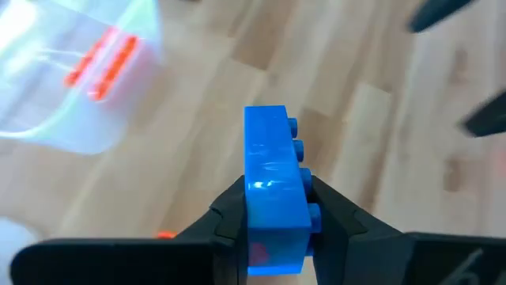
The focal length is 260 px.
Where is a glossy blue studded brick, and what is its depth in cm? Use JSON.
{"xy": [275, 186], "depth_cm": 8.6}
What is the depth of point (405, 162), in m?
0.233
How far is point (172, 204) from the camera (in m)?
0.205
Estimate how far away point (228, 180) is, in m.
0.214
